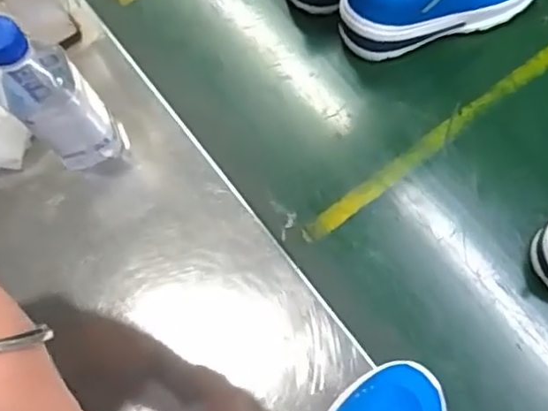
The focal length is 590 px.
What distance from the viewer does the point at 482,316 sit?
0.512 m

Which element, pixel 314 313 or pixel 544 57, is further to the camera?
pixel 544 57

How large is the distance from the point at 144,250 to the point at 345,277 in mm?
182

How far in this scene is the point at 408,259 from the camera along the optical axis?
53.7 cm

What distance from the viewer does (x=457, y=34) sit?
62.3cm

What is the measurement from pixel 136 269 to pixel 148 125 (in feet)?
0.474

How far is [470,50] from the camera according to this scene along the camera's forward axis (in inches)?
24.97

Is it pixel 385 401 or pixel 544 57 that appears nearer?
pixel 385 401

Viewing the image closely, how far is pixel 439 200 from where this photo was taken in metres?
0.552

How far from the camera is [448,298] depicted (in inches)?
20.57

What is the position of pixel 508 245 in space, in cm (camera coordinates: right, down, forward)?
(22.0, 3.7, 53.7)

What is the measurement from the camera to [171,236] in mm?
547

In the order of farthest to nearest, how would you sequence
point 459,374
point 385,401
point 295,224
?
1. point 295,224
2. point 459,374
3. point 385,401

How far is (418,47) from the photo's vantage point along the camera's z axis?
0.611 metres

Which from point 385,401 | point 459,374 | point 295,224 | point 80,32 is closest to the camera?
point 385,401

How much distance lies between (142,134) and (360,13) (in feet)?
0.786

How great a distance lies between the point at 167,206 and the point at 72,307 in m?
0.120

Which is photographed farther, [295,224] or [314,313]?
[295,224]

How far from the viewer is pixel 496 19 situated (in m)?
0.605

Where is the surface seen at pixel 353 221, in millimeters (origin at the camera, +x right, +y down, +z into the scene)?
(75, 15, 556)

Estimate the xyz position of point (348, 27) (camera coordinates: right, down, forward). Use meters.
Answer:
(0.076, -0.177, 0.599)

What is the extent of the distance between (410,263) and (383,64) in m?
0.232
